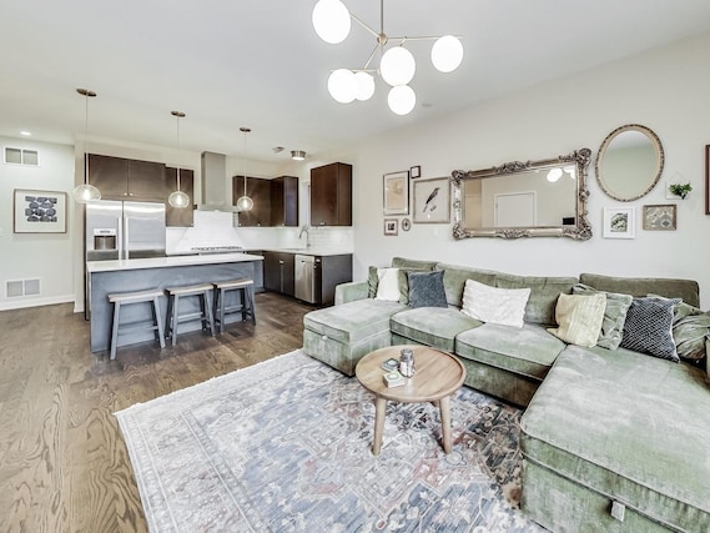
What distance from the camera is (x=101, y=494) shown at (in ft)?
5.04

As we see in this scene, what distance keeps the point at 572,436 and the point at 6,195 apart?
760cm

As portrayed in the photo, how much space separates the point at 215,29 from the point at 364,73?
4.50ft

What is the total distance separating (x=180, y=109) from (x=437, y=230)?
358 cm

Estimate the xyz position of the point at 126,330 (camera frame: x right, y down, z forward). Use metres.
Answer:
(-2.55, 0.71, 3.48)

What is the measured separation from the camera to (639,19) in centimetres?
230

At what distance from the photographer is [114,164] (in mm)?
4902

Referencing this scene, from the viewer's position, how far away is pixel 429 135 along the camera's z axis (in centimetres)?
423

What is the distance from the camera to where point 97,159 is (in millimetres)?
4766

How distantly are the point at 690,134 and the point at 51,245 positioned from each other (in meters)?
8.42

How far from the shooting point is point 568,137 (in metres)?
3.13

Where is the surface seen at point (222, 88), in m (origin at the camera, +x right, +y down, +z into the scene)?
(-1.40, -1.89, 3.33)

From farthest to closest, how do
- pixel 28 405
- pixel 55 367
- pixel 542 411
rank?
1. pixel 55 367
2. pixel 28 405
3. pixel 542 411

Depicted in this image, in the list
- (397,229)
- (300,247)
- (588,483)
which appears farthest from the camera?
(300,247)

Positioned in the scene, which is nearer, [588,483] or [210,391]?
[588,483]

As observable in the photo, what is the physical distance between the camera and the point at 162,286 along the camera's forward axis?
12.5ft

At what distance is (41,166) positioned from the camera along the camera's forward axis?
205 inches

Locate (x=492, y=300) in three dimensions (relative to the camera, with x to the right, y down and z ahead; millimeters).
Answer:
(1282, 314, 3009)

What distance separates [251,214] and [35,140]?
355 centimetres

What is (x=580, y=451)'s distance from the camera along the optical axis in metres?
1.32

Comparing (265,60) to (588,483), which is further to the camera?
(265,60)

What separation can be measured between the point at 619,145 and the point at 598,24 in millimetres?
1015

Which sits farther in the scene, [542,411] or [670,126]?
[670,126]
